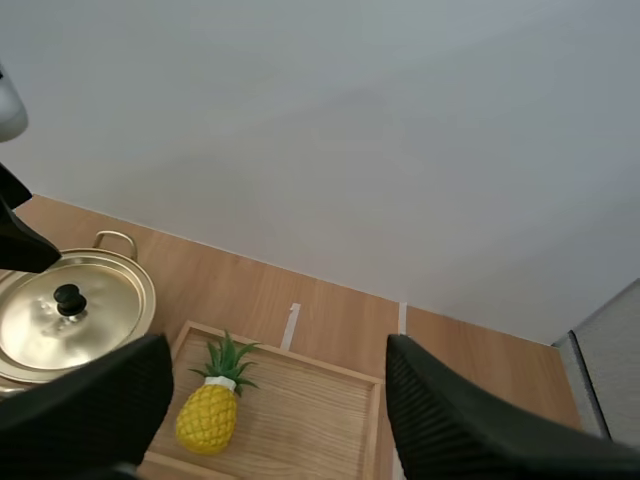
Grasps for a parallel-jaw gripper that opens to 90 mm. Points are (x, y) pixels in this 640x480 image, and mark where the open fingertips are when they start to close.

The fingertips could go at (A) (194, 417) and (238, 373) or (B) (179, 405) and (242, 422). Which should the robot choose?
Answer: B

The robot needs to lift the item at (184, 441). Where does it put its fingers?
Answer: [[187, 388], [246, 401]]

